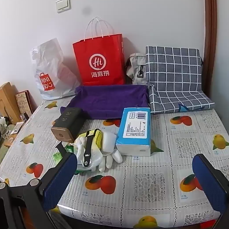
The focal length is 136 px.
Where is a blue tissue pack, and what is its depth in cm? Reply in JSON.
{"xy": [135, 130], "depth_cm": 37.6}
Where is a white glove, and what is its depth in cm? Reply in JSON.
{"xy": [110, 159], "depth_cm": 35.3}
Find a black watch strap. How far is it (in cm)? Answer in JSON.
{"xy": [87, 150], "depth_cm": 34.2}
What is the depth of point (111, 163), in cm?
34.8
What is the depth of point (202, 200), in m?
0.252
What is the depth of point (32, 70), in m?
0.719
